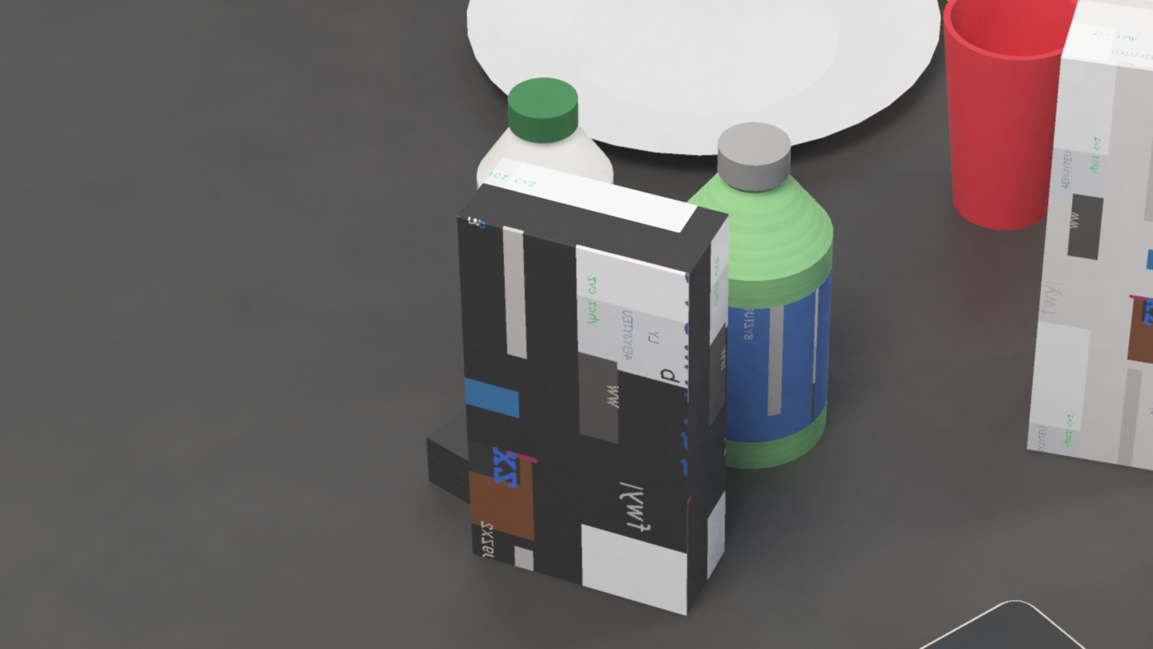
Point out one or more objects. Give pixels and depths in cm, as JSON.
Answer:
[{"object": "box", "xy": [595, 381], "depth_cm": 137.4}, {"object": "bottle", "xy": [772, 298], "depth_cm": 144.5}]

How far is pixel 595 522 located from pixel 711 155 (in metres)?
0.309

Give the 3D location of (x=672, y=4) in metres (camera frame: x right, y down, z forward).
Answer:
(0.049, -0.162, 1.771)

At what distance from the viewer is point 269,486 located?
1.499 metres

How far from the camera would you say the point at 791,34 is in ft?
5.739

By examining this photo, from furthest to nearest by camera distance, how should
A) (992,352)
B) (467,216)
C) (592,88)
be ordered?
(592,88)
(992,352)
(467,216)

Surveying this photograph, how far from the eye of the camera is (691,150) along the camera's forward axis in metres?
1.653

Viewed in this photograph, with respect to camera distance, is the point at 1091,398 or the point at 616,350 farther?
the point at 1091,398

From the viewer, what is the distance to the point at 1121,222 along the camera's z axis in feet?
4.662

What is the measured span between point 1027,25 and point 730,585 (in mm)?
331

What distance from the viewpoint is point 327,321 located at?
5.201 ft

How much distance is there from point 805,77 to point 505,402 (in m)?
0.380

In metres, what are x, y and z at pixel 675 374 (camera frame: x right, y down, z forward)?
(0.038, 0.019, 1.354)

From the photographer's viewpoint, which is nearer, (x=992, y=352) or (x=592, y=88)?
(x=992, y=352)

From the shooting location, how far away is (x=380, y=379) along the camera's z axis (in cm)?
155.3

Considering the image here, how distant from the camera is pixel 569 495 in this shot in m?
1.419

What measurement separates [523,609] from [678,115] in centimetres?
34.4

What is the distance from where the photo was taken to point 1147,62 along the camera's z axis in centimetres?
137.5
